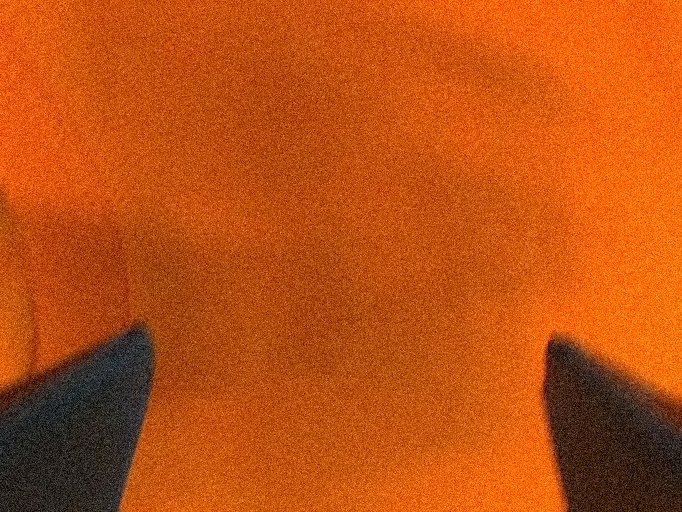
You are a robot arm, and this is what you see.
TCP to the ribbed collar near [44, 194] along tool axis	0.03 m.
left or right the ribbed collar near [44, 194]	Left.
